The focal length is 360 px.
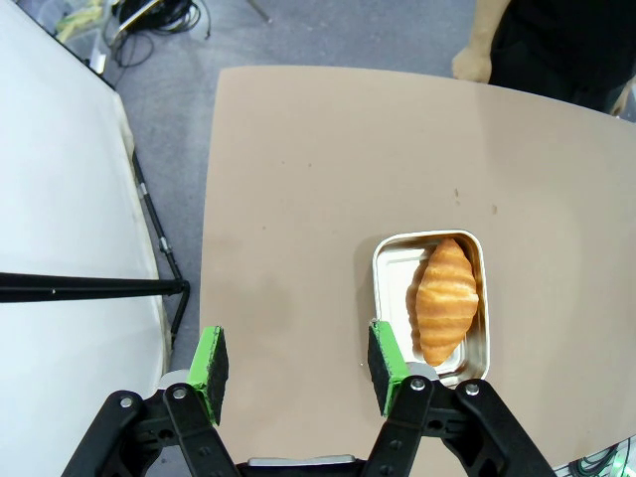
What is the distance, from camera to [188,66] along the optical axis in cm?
146.6

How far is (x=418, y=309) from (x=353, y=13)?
1.597m

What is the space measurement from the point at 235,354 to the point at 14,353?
0.473 meters

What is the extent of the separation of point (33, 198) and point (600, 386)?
1228mm

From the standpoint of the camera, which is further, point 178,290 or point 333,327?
point 178,290

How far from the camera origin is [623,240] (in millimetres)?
426

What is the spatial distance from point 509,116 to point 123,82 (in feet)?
5.550

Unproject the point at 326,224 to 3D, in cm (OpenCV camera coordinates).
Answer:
(1.9, -2.7, 43.1)

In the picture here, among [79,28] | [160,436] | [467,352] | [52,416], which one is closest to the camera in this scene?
[160,436]

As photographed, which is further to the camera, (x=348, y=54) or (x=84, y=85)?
(x=348, y=54)

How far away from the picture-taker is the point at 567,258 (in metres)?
0.425

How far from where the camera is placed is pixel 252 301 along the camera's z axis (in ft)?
1.391

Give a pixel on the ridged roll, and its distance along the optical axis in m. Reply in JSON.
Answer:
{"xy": [444, 301], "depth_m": 0.357}

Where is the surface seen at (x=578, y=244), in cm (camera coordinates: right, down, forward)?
(39.3, -0.2, 42.6)

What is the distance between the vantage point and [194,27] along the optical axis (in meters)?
1.482

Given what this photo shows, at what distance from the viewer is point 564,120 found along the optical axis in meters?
0.445

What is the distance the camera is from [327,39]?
4.771 ft

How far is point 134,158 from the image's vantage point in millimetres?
1424
